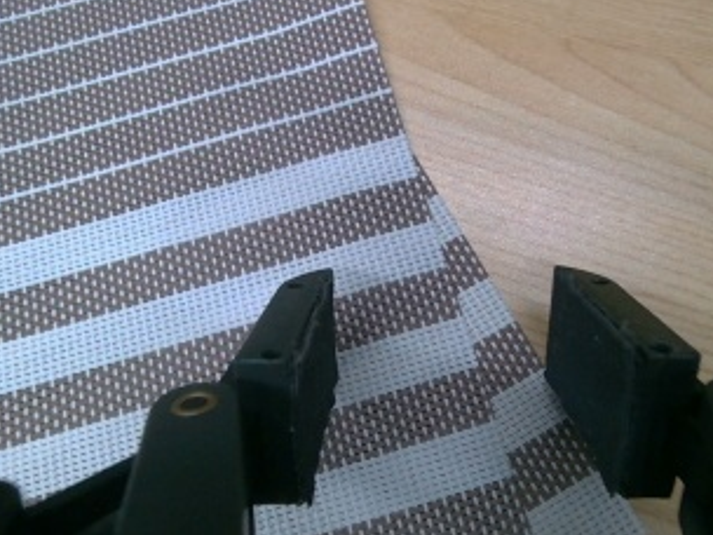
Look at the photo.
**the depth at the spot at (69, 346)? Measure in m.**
0.125 m

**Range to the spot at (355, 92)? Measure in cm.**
13.4 cm

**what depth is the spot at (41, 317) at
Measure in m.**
0.128 m

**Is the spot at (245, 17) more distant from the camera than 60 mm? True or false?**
true

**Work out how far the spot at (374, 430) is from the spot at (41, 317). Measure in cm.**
8.5 cm

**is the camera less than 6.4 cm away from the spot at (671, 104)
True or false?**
false

